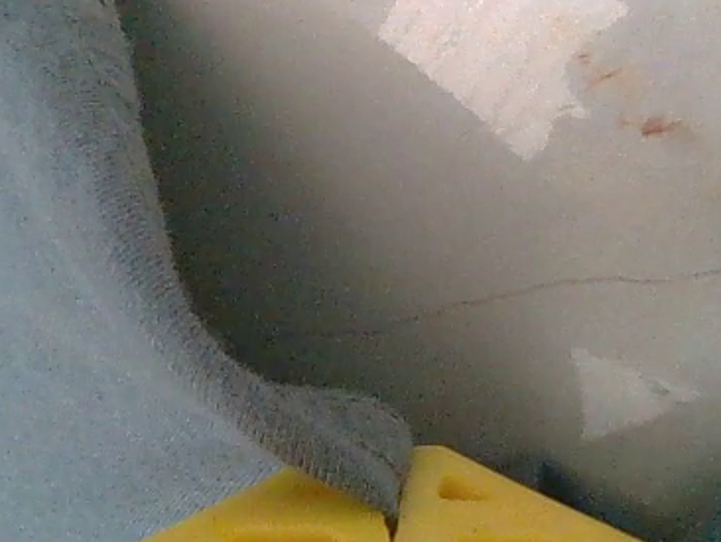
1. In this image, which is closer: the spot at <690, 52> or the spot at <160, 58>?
the spot at <690, 52>
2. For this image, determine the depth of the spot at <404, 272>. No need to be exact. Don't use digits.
twelve centimetres
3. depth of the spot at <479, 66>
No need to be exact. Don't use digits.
eleven centimetres
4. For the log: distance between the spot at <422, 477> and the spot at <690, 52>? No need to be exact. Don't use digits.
six centimetres
